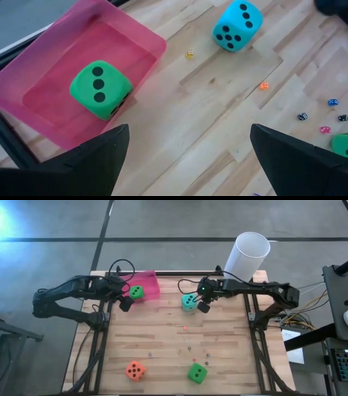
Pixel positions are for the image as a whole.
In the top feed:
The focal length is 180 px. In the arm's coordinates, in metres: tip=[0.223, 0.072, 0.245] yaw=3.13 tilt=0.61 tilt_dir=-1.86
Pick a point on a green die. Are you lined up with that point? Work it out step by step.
Green die: at (100, 89)
Going straight down, the gripper lands at: (157, 138)
Offset right in the picture ≈ -0.098 m
Offset up in the picture ≈ 0.076 m
Picture right, in the arm's axes = (cos(yaw), sin(yaw)) = (cos(3.13), sin(3.13)) = (-1.000, 0.012)
Picture up, in the arm's axes = (-sin(yaw), cos(yaw)) = (-0.012, -1.000)
Move = offset right · picture right + offset up · picture up = -0.098 · (-1.000, 0.012) + 0.076 · (-0.012, -1.000) = (0.097, -0.077) m
Goal = tip + move = (0.223, 0.072) + (0.097, -0.077) = (0.320, -0.005) m
Distance to move = √(0.097² + (-0.077)²) = 0.124 m
Lined up (within 0.02 m)? 0.124 ≥ 0.02, so no
